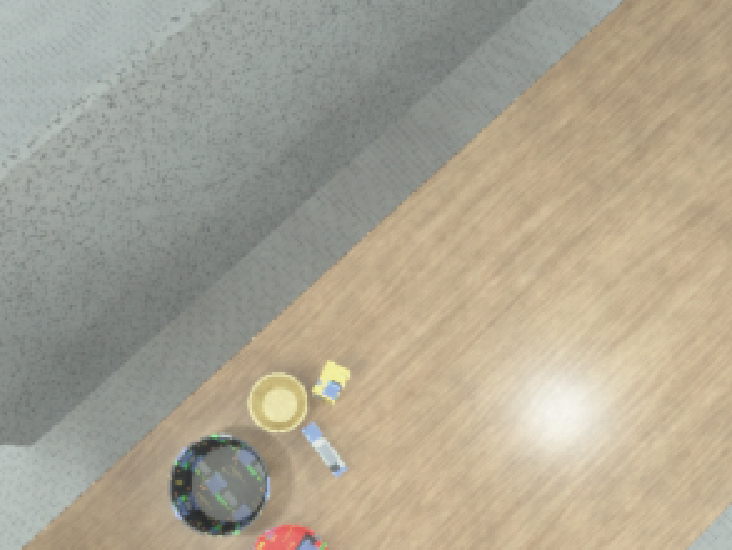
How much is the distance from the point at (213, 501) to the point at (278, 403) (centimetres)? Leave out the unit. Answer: 17.5
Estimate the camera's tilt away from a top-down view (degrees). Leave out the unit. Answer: 15
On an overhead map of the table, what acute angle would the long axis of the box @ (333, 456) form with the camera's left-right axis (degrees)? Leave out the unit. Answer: 53
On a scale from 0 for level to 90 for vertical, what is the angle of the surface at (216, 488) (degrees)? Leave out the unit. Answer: 0
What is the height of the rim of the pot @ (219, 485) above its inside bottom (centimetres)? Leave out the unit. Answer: 10.4
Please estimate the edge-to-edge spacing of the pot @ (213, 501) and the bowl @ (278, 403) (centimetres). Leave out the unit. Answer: 3.2
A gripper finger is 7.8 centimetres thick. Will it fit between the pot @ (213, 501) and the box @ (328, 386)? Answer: yes
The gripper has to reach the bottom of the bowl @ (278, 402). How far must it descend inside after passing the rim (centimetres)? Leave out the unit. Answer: 4.0
